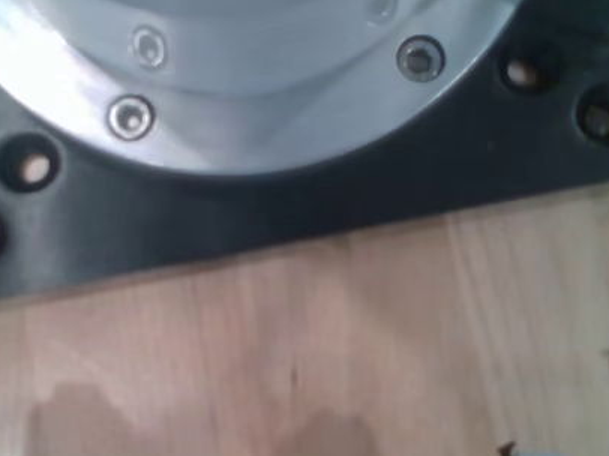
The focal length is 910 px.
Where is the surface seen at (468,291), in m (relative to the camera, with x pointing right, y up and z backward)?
(0.031, -0.012, -0.178)

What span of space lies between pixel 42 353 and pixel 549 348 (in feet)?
0.319

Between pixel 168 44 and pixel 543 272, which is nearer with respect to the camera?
pixel 168 44

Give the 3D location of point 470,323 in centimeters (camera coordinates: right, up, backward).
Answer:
(3.2, -1.8, -17.8)

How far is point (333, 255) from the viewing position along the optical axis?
179mm

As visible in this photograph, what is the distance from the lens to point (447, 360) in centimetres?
17.7

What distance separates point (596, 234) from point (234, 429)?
0.258ft

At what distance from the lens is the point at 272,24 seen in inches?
4.25

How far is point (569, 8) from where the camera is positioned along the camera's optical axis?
0.543ft

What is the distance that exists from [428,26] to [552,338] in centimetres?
7.6

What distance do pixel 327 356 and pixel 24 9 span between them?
85 mm

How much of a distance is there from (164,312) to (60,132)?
0.040 m

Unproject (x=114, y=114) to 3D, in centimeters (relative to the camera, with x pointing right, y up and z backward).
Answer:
(-3.4, 2.0, -16.1)

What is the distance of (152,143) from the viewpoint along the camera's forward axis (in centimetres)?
16.2

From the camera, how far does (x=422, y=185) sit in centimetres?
17.6

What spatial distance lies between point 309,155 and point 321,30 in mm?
48

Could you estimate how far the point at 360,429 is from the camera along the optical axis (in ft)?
0.574

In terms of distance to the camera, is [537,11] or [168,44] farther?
[537,11]

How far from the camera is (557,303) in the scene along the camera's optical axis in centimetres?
17.8

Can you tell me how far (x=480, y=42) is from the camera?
0.531 ft

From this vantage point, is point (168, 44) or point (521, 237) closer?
point (168, 44)
